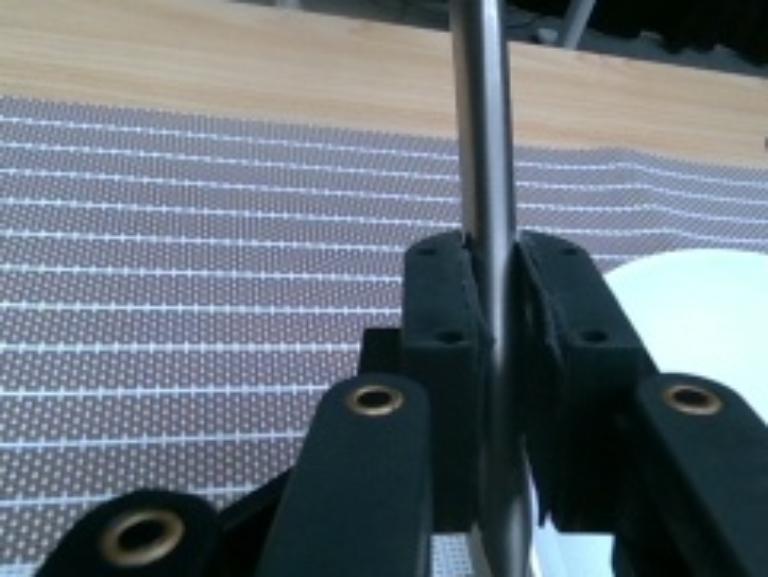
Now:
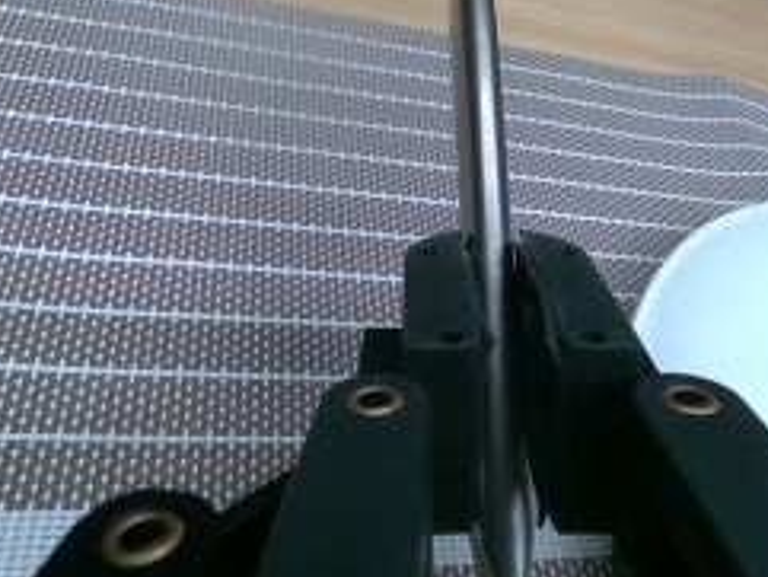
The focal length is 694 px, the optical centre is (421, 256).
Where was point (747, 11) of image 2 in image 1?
[646, 88]
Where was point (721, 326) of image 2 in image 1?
hidden
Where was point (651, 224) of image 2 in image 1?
hidden
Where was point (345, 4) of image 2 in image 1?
[283, 113]
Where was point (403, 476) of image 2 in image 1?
on the gripper
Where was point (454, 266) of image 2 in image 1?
on the gripper
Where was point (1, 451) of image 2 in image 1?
out of view
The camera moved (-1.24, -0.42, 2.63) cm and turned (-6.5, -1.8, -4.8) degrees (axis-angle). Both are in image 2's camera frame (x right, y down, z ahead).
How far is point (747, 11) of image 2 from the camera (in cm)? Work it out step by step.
In image 1: (646, 88)
Lens distortion: small
Corrected for the turn = (646, 88) rotated by (6.5, 1.8, 4.8) degrees = (696, 21)
Disparity in x = 696 - 747 = -51 px
Pixels from centre = 696 - 421 = 275 px
Depth = (focal length * move right - pixels from centre * move ahead) / disparity = (694 * (-1.24) - 275 * 2.63) / (-51) = (-860.56 - 723.25) / (-51) = -1583.81 / (-51) = 31.1 cm
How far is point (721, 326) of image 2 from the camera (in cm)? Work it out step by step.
In image 1: hidden, so can't triangulate
Estimated depth: about 16.0 cm
